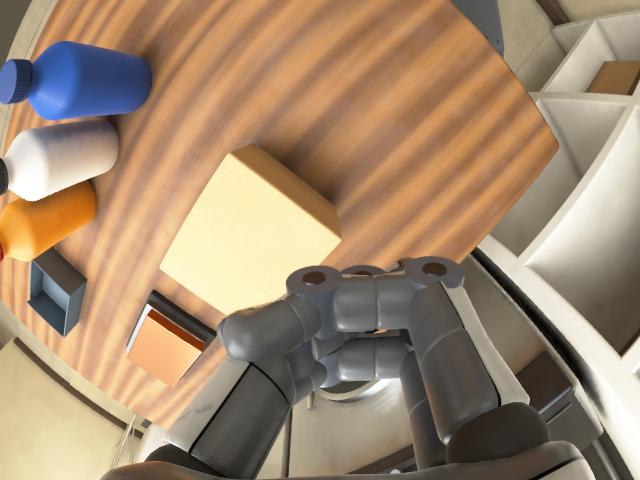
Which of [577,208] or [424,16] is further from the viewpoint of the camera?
[577,208]

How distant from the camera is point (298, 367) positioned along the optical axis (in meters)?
0.075

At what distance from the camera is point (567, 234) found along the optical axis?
0.468 meters

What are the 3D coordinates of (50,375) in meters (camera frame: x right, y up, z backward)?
(-2.740, -1.378, -1.767)

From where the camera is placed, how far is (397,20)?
264 millimetres

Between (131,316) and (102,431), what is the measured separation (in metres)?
2.909

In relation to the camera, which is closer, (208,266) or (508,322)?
(208,266)

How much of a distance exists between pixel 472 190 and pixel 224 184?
31.2cm

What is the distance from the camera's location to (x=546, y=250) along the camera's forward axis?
1.583 feet

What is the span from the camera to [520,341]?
0.400 metres

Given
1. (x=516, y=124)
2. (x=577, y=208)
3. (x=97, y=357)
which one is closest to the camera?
(x=516, y=124)

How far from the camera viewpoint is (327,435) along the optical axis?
2.082 feet

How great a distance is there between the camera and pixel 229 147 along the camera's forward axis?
328mm

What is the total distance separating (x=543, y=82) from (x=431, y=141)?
4.272 feet

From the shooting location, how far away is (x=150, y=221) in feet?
1.194

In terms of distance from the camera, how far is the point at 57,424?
4.928ft

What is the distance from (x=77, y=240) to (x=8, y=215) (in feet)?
0.624

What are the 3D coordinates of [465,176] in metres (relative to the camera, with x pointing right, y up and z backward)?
(0.193, 0.084, -0.343)

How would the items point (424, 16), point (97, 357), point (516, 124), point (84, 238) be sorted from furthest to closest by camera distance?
point (97, 357), point (84, 238), point (516, 124), point (424, 16)

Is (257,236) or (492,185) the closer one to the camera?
(257,236)

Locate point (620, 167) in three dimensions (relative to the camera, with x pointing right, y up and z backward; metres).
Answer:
(0.716, 0.173, -0.399)

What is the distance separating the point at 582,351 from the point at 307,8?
614 mm

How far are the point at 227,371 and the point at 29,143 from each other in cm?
31.6
